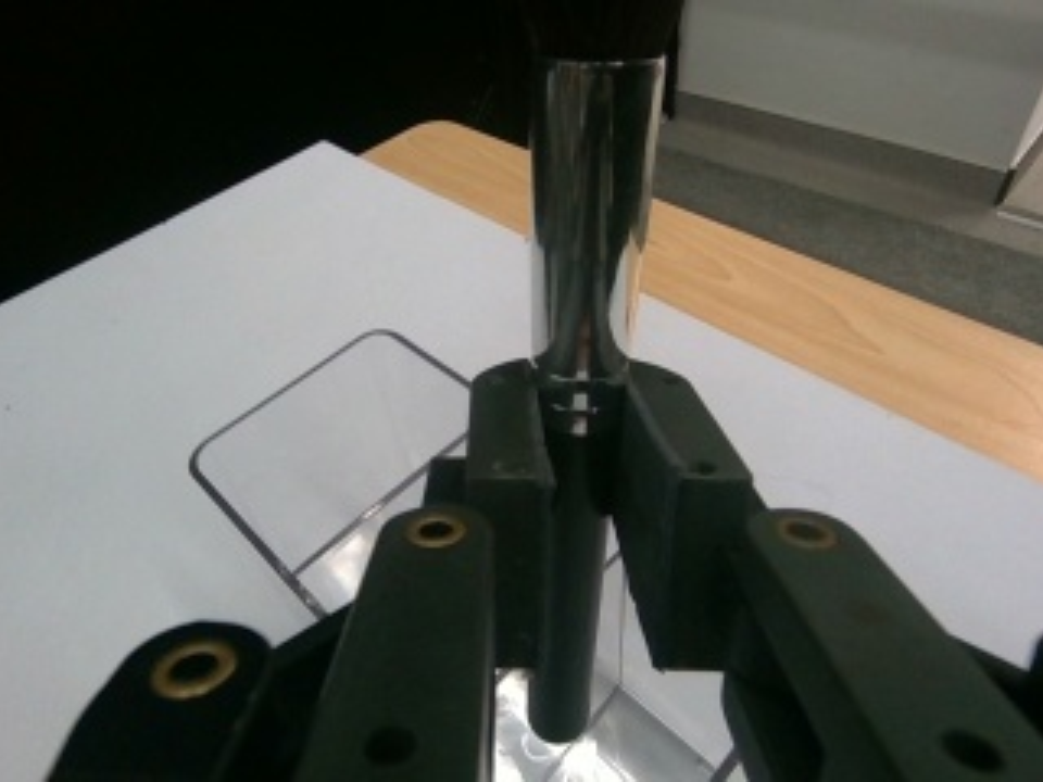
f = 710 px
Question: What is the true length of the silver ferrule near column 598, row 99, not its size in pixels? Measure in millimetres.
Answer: 45 mm

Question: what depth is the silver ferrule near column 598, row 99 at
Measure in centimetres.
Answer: 7.5 cm

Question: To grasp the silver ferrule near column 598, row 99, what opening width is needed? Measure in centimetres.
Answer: 1.3 cm

